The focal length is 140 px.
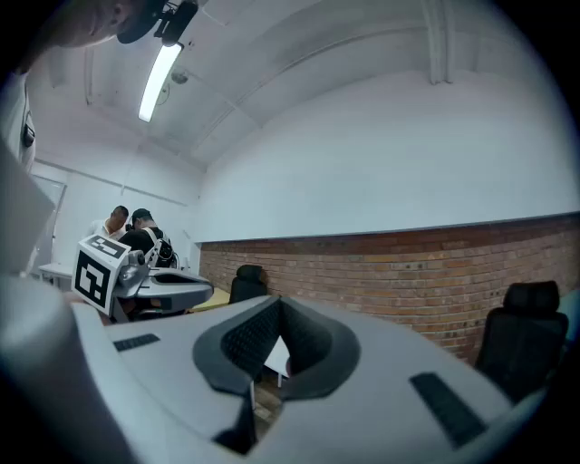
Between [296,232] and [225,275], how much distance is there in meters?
1.279

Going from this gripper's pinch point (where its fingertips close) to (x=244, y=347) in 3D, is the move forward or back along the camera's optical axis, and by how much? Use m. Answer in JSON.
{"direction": "back", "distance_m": 0.040}

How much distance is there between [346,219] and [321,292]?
58.5cm

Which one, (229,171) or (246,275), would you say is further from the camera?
(229,171)

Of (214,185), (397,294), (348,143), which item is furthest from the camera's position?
(214,185)

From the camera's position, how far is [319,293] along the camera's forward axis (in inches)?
39.68

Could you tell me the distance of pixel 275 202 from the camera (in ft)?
4.072

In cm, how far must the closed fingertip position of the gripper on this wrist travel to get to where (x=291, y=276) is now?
112.6

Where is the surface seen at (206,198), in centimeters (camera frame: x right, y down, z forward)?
(-144.1, -59.7, 220.6)

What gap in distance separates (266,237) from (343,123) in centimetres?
124.8

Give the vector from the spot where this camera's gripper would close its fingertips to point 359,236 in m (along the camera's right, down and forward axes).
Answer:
(0.529, -0.013, 0.815)

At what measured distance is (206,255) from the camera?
214.9cm

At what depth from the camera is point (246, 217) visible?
4.746ft

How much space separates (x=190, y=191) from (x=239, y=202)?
1.559 m

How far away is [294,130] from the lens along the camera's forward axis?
4.195 ft

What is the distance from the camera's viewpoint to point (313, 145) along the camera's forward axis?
1115mm

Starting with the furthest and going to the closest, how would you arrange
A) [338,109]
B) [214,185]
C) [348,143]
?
1. [214,185]
2. [338,109]
3. [348,143]

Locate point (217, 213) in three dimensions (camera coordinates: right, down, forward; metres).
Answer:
(-0.986, -0.258, 1.831)

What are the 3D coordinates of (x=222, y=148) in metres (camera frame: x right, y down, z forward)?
(-1.139, -1.474, 2.076)

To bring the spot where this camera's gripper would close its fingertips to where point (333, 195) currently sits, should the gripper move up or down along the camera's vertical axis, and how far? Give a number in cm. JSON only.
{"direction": "up", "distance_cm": 31.4}

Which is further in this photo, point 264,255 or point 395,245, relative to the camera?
point 264,255

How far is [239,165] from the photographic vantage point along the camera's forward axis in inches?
68.67

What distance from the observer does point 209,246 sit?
2.109 metres

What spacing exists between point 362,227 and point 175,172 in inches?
120.52

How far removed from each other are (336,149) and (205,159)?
100.86 inches

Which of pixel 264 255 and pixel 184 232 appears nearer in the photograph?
pixel 264 255

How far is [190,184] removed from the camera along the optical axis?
2.294m
